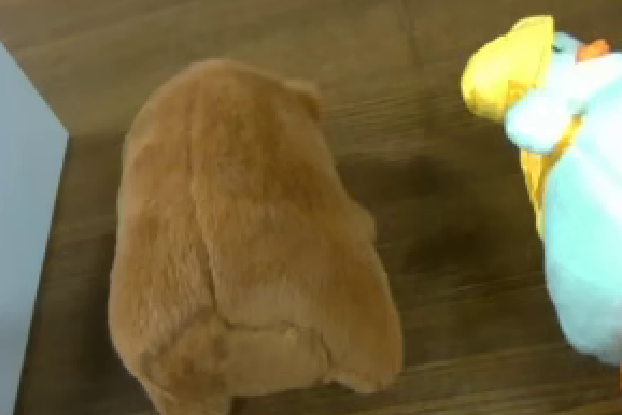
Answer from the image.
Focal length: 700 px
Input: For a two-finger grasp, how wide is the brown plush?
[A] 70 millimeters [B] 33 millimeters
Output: [A]
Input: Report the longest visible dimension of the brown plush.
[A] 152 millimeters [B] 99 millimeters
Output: [B]
